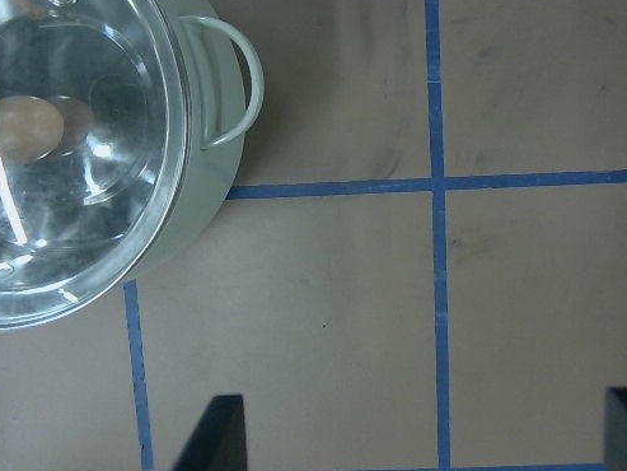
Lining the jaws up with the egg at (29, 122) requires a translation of 230 mm left and 78 mm up.
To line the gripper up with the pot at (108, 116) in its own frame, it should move 194 mm left and 83 mm up.
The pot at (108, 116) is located 325 mm from the end effector's fingertips.
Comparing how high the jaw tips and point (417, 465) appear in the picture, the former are higher.
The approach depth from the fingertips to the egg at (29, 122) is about 218 mm.
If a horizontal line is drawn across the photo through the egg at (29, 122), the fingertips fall below it.
